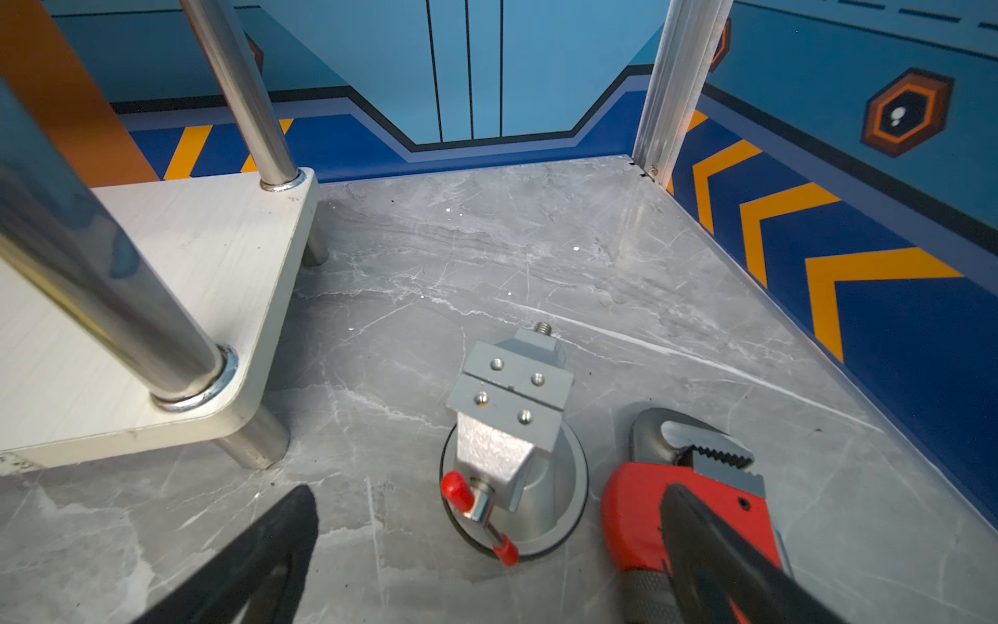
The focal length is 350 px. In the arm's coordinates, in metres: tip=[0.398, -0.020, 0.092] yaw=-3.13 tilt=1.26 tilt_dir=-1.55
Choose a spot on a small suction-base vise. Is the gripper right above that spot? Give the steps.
Small suction-base vise: at (513, 432)
Spot straight below the gripper: (484, 518)
Offset right in the picture ≈ 0.009 m
Offset up in the picture ≈ 0.018 m
Picture right, in the arm's axes = (cos(yaw), sin(yaw)) = (cos(-3.13), sin(-3.13)) = (-1.000, -0.012)
Picture up, in the arm's axes = (-sin(yaw), cos(yaw)) = (0.012, -1.000)
Move = offset right × picture right + offset up × picture up = 0.009 × (-1.000, -0.012) + 0.018 × (0.012, -1.000) = (-0.009, -0.018) m
Target = tip + move = (0.398, -0.020) + (-0.009, -0.018) = (0.389, -0.038) m
Length of the move = √((-0.009)² + (-0.018)²) = 0.02012 m
Lined up (within 0.02 m)? 0.02012 ≥ 0.02, so no
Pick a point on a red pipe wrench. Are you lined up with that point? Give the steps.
Red pipe wrench: at (639, 514)
Spot straight below the gripper: (484, 518)
Offset right in the picture ≈ 0.063 m
Offset up in the picture ≈ 0.013 m
Picture right, in the arm's axes = (cos(yaw), sin(yaw)) = (cos(-3.13), sin(-3.13)) = (-1.000, -0.012)
Picture up, in the arm's axes = (-sin(yaw), cos(yaw)) = (0.012, -1.000)
Move = offset right × picture right + offset up × picture up = 0.063 × (-1.000, -0.012) + 0.013 × (0.012, -1.000) = (-0.063, -0.014) m
Target = tip + move = (0.398, -0.020) + (-0.063, -0.014) = (0.335, -0.034) m
Length of the move = √((-0.063)² + (-0.014)²) = 0.065 m
Lined up (within 0.02 m)? 0.065 ≥ 0.02, so no
